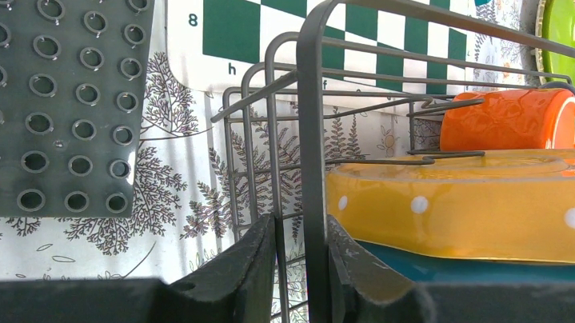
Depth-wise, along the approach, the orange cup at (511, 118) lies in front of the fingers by 5.1 in.
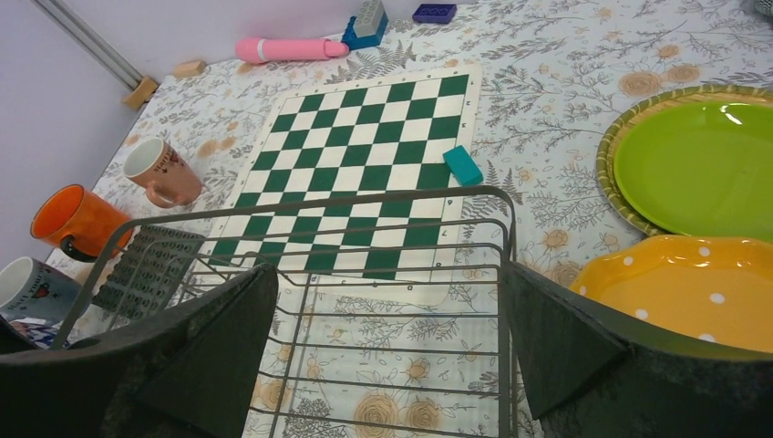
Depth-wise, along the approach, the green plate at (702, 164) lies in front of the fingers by 6.8 in.
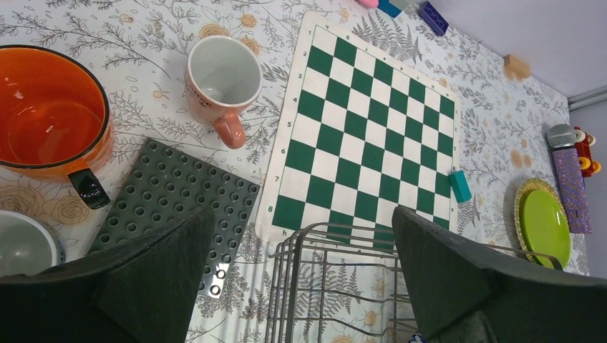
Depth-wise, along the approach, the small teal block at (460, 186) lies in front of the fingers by 9.0 in.
